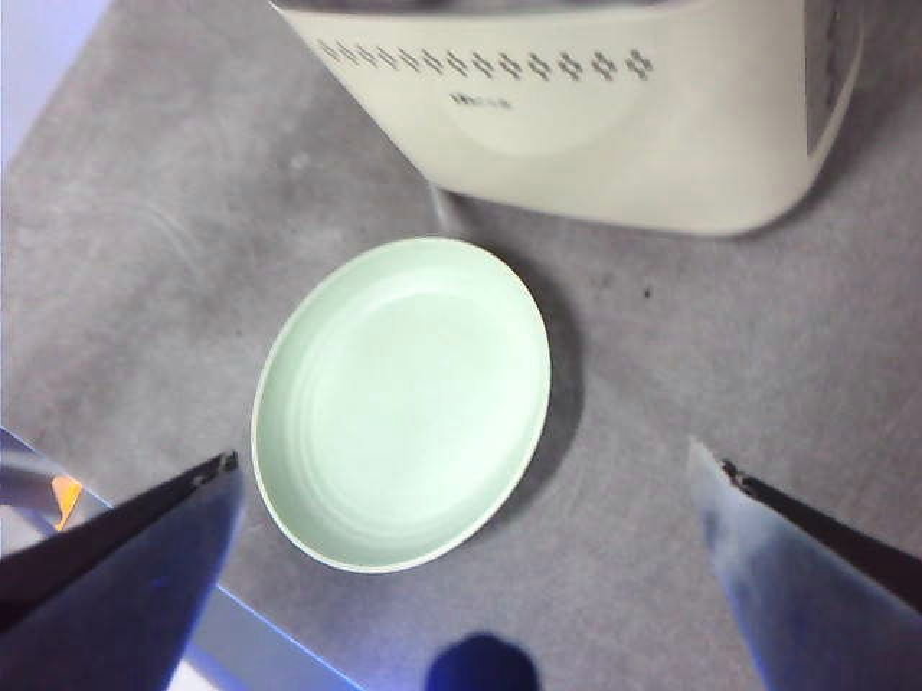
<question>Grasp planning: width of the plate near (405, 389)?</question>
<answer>Approximately 19.5 centimetres.</answer>
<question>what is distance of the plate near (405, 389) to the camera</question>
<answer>Approximately 39.3 centimetres.</answer>
